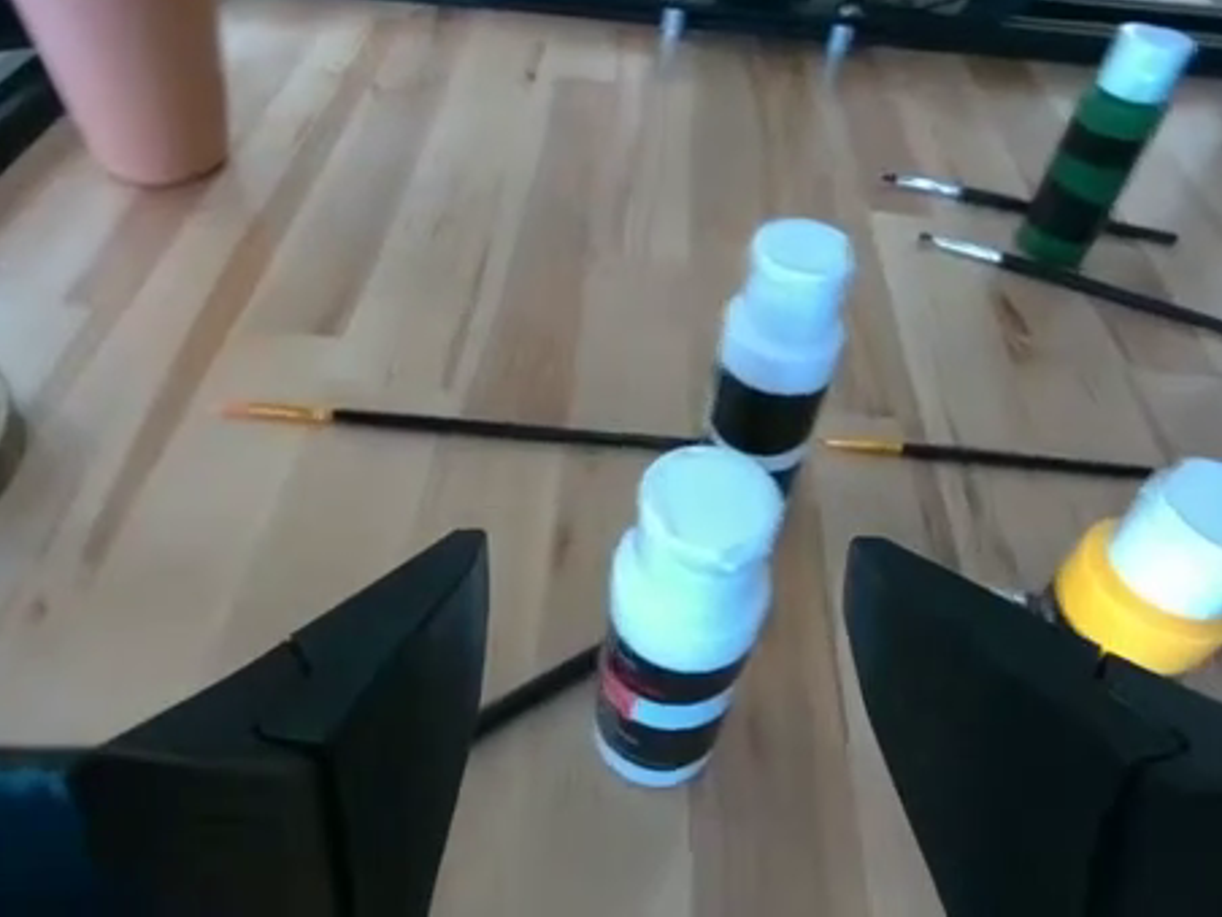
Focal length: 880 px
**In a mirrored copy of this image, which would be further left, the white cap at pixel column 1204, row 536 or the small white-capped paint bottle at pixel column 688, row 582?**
the white cap

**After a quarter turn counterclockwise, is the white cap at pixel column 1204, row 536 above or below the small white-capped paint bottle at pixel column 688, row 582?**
above

